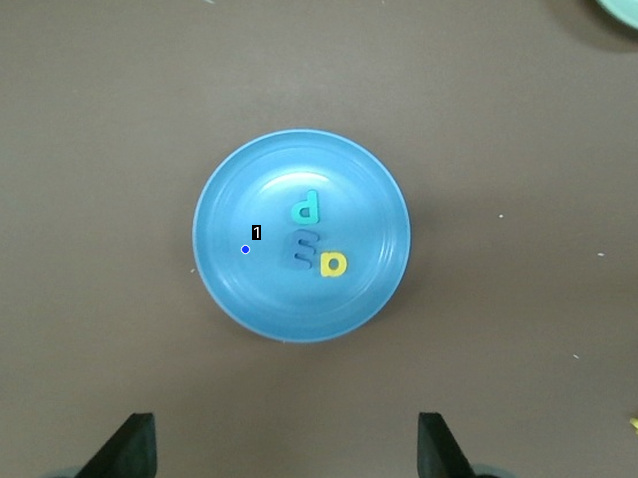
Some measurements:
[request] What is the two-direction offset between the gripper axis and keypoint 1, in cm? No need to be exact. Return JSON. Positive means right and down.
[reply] {"right_cm": -6, "down_cm": -4}
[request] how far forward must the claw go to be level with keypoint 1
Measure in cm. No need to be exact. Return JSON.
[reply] {"answer_cm": 27}
